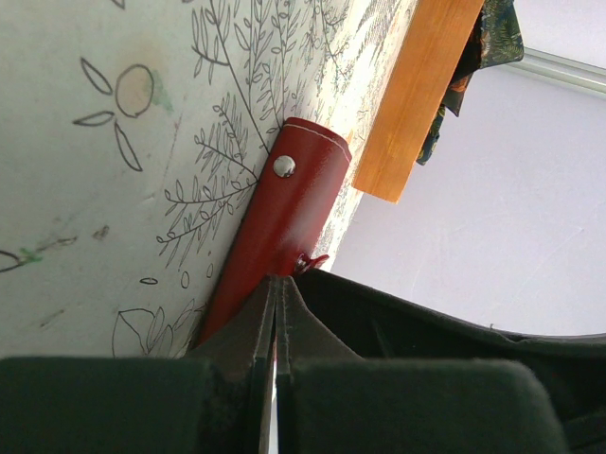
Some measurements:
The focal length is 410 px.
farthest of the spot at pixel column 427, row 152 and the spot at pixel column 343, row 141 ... The spot at pixel column 427, row 152
